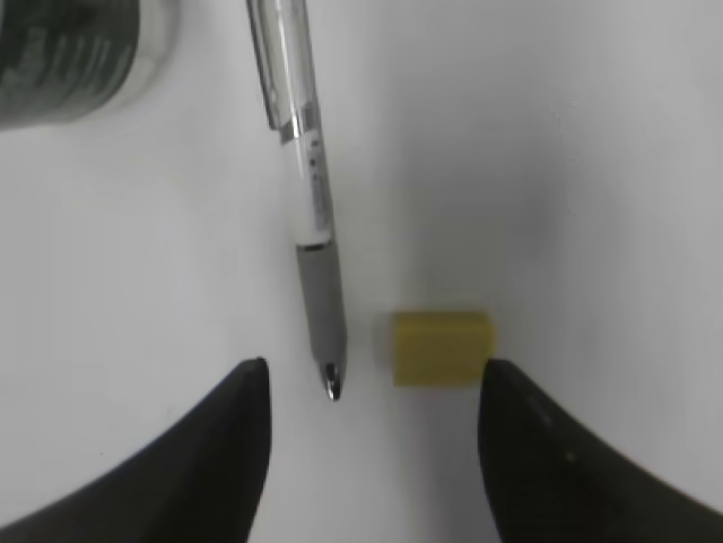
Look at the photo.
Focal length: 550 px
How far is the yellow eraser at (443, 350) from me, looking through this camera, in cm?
17.6

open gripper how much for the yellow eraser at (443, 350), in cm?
3.2

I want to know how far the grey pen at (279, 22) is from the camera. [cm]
15.1

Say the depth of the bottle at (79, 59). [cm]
11.5

